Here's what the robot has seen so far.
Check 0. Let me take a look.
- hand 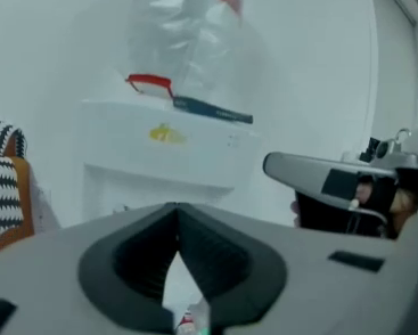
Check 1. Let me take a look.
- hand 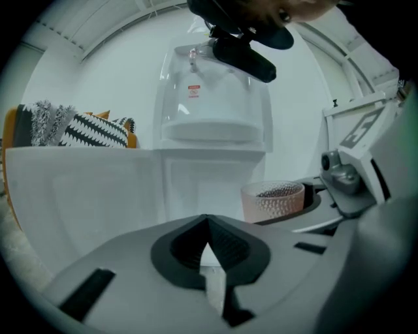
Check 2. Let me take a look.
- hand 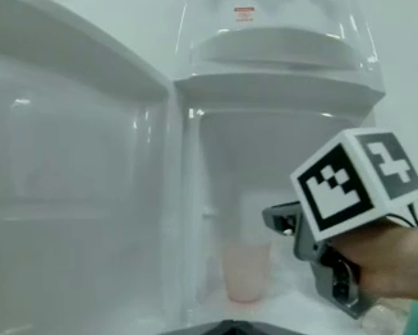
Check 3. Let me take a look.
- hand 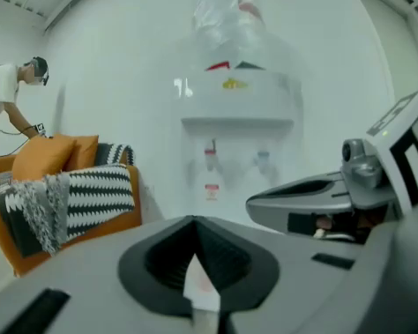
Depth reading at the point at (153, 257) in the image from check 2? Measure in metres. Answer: About 0.221 metres
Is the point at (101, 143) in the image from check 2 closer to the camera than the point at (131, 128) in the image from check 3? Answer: Yep
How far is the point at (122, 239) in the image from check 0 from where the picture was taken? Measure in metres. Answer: About 0.070 metres
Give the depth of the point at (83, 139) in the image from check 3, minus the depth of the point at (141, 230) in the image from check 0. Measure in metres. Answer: 0.492 metres
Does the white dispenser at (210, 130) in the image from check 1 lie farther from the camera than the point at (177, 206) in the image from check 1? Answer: Nope
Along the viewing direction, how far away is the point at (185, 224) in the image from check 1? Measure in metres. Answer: About 0.080 metres
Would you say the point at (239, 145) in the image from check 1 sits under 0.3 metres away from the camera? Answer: Yep
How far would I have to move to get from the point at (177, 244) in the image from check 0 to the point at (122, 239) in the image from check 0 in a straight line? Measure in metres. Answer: About 0.054 metres
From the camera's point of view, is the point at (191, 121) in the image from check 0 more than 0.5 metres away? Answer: Nope
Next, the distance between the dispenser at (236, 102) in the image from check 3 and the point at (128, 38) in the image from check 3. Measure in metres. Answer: About 0.859 metres
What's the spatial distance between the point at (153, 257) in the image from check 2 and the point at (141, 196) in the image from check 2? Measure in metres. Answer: About 0.079 metres
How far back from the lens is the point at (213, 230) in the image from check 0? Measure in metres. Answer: About 0.085 metres
